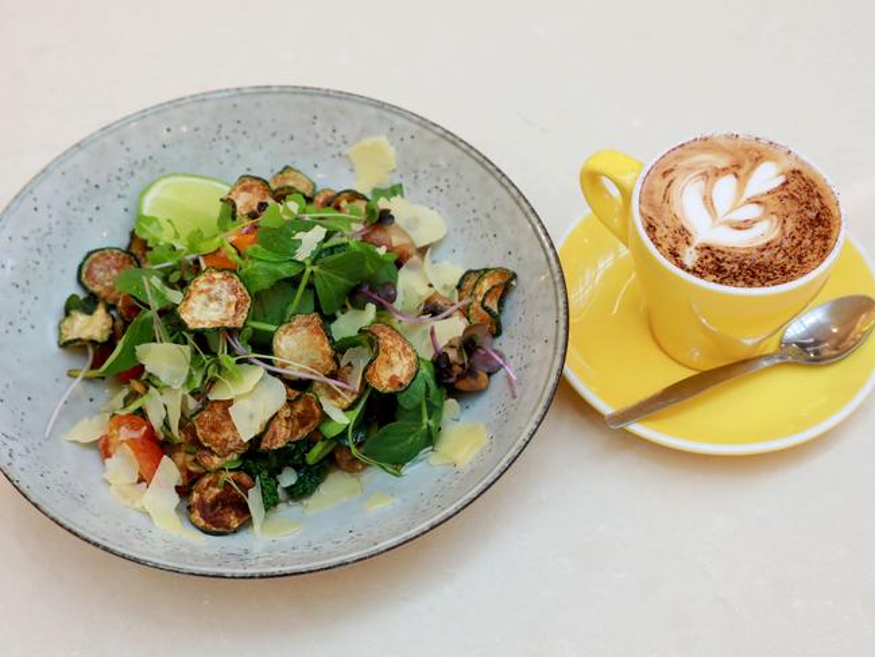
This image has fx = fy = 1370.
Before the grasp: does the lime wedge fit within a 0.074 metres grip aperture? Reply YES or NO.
YES
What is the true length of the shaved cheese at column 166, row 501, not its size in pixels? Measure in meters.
about 0.035 metres
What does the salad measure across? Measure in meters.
about 0.212 metres
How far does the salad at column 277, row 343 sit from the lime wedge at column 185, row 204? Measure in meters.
about 0.119 metres
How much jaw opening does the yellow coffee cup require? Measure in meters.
about 0.105 metres
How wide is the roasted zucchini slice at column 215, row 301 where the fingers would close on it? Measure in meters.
about 0.033 metres
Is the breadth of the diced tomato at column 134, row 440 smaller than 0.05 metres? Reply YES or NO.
YES
